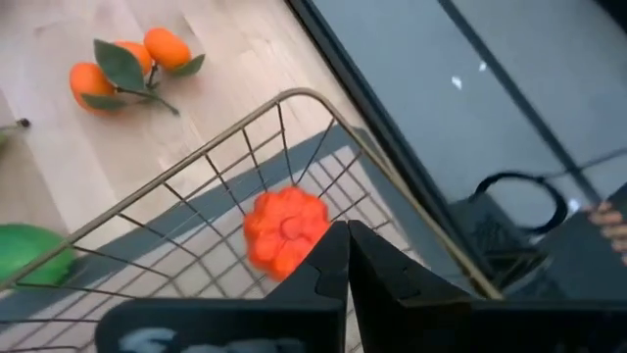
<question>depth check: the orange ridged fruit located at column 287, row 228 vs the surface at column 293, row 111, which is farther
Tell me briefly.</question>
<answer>The more distant is the surface at column 293, row 111.</answer>
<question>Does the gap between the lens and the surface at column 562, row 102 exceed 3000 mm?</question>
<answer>no</answer>
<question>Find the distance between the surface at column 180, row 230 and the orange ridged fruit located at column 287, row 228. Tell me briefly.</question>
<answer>Just about 113 mm.</answer>
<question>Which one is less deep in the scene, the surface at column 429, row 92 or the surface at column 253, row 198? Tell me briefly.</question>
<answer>The surface at column 253, row 198 is in front.</answer>
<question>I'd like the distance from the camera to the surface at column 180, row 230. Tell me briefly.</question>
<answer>290 mm or so.</answer>
